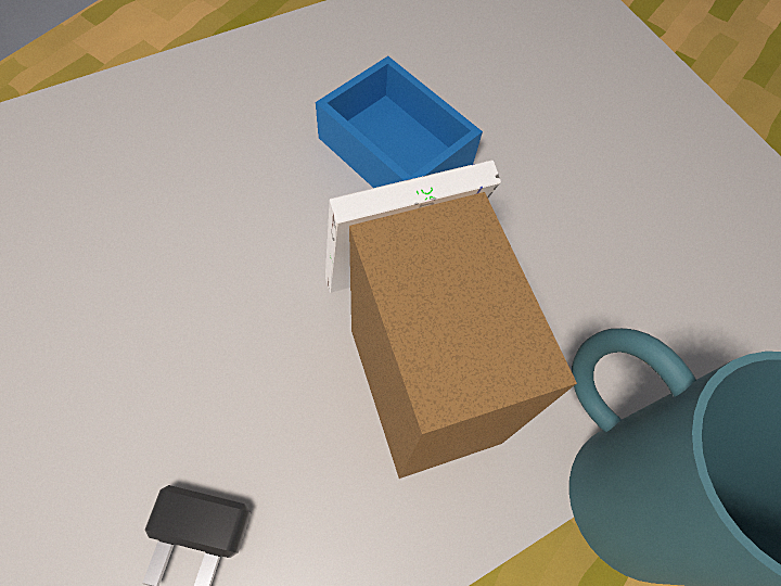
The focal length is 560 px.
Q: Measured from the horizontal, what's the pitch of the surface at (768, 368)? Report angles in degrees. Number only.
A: 90
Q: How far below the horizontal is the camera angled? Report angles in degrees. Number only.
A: 64
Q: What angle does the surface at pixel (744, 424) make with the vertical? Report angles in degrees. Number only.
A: 0
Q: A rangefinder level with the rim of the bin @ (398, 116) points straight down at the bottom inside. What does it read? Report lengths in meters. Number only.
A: 0.03
